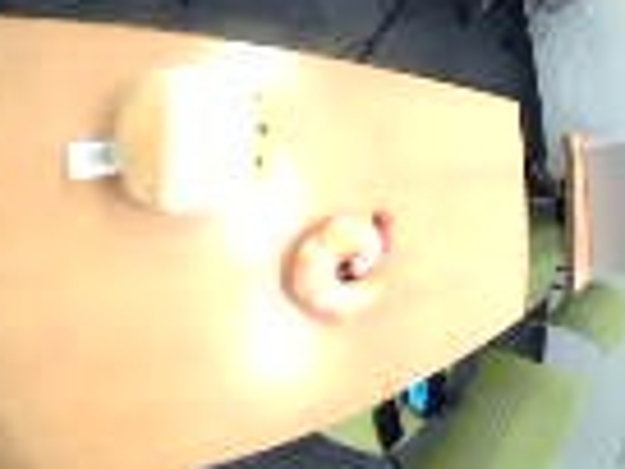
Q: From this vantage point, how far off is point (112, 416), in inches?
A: 11.2 inches
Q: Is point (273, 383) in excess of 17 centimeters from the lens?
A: Yes
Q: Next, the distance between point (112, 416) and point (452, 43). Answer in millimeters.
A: 2062 millimeters
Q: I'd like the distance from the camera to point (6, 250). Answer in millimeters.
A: 226 millimeters
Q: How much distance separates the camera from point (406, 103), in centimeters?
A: 44.9 centimeters
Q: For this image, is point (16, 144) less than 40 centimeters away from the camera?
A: Yes
